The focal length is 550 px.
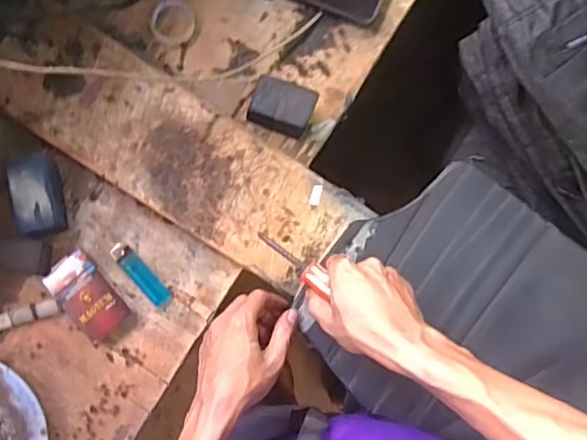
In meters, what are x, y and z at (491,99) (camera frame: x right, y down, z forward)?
(0.228, -0.137, 0.727)

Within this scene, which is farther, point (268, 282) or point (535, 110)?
point (535, 110)

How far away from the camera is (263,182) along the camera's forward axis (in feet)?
1.966

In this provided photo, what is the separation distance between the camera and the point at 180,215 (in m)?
0.587

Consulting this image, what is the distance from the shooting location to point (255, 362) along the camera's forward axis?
0.508 meters

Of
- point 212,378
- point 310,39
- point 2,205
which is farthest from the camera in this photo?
point 310,39

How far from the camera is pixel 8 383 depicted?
1.763 feet

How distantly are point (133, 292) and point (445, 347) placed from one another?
32.8 centimetres

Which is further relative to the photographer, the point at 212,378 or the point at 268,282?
the point at 268,282

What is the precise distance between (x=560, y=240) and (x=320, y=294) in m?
0.249

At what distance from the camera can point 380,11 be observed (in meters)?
0.649

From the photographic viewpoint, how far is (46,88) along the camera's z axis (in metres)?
0.587

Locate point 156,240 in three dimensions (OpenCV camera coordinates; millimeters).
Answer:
(-155, 24, 599)

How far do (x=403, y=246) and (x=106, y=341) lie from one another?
336 mm

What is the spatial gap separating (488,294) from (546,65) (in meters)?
0.247

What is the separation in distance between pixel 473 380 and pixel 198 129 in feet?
1.202

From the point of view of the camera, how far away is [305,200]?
602mm

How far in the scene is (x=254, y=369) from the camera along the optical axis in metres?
0.506

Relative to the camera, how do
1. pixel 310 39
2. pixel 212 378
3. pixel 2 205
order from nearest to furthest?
pixel 212 378
pixel 2 205
pixel 310 39

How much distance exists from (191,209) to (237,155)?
7.6 centimetres

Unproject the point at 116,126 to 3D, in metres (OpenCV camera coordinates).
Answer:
(-0.194, -0.100, 0.591)

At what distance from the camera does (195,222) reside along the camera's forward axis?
588 millimetres
